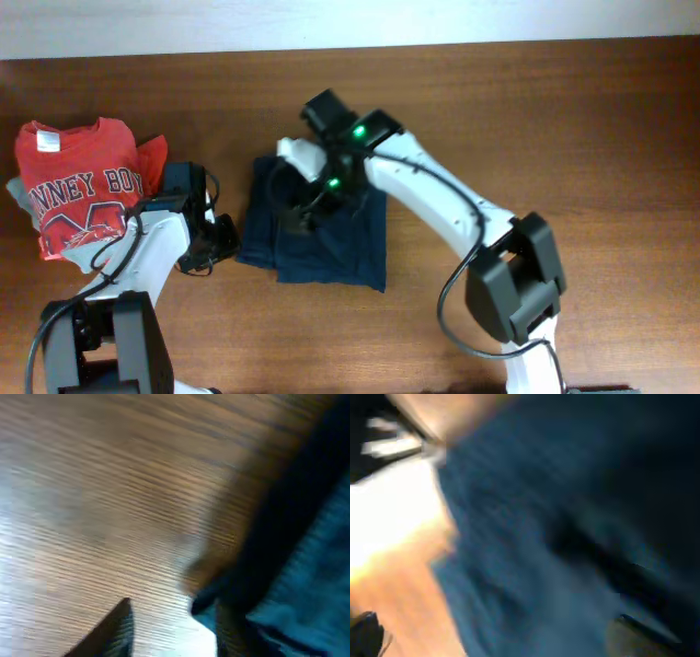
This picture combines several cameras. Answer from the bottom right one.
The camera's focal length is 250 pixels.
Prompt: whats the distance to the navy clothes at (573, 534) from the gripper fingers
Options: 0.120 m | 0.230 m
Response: 0.120 m

